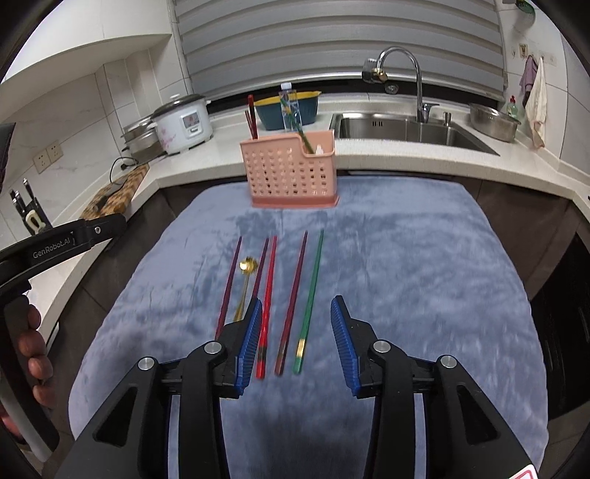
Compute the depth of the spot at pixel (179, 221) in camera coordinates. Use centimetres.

50.0

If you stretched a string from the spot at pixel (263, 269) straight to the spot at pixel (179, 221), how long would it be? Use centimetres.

29.8

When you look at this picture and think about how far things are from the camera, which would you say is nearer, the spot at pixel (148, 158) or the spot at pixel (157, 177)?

spot at pixel (157, 177)

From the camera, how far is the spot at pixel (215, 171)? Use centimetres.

60.1

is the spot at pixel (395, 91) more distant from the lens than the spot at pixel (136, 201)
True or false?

true

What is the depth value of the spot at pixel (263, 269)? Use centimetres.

34.1

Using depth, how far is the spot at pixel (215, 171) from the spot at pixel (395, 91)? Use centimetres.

92.1

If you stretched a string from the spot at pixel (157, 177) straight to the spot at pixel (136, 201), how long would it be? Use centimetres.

12.4

